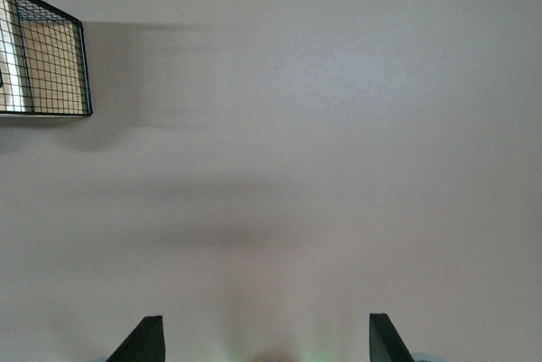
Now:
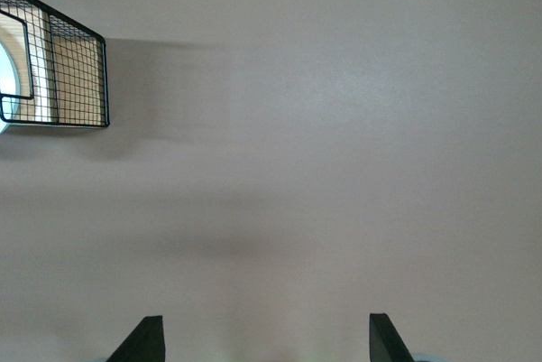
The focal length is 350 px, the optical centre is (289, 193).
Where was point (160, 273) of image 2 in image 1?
[152, 264]
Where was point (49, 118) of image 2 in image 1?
[22, 108]
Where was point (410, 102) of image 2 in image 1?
[405, 79]
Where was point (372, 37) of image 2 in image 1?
[363, 11]
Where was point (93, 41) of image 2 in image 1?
[68, 25]
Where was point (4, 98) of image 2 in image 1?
out of view
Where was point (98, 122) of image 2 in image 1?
[80, 110]
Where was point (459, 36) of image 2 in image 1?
[456, 7]
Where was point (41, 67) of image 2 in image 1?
[9, 53]
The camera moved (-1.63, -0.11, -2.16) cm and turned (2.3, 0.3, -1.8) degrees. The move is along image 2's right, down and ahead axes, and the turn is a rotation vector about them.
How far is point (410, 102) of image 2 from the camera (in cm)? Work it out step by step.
Same point in image 1: (405, 79)
Lens distortion: small
With the camera's turn undone = (405, 79) rotated by (-2.3, -0.3, 1.8) degrees = (405, 98)
Disparity in x = 405 - 410 = -5 px, too small to triangulate
Depth ≈ 63.5 cm
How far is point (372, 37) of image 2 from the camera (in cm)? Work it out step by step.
Same point in image 1: (363, 11)
Lens distortion: small
With the camera's turn undone = (363, 11) rotated by (-2.3, -0.3, 1.8) degrees = (365, 31)
Disparity in x = 365 - 372 = -7 px, too small to triangulate
Depth ≈ 61.7 cm
